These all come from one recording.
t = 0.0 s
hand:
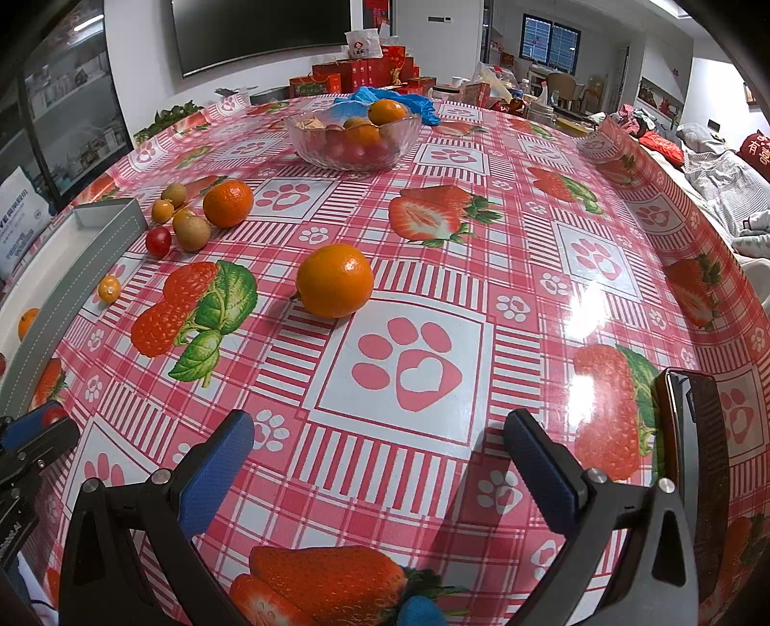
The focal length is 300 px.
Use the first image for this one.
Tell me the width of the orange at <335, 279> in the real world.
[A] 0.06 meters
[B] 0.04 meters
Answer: [B] 0.04 meters
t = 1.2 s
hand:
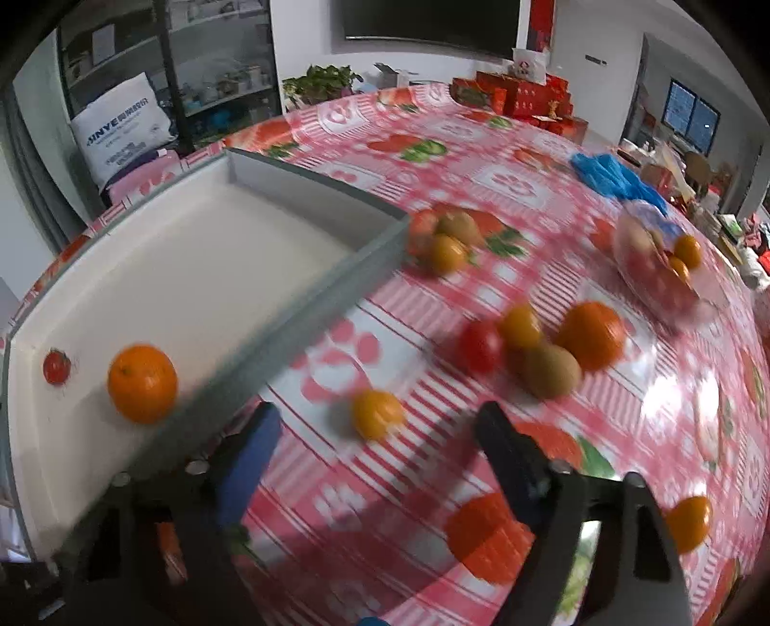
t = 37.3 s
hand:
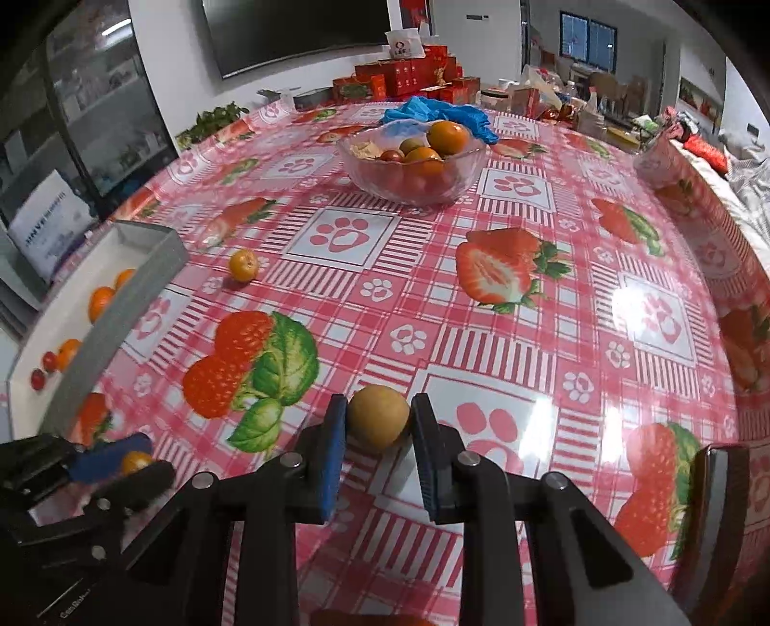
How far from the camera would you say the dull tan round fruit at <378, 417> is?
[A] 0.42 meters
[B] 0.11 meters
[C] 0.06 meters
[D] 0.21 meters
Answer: [B] 0.11 meters
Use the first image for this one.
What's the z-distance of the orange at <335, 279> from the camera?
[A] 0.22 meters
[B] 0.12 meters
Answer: [B] 0.12 meters
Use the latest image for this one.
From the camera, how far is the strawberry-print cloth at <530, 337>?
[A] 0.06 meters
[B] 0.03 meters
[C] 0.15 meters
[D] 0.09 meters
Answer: [C] 0.15 meters
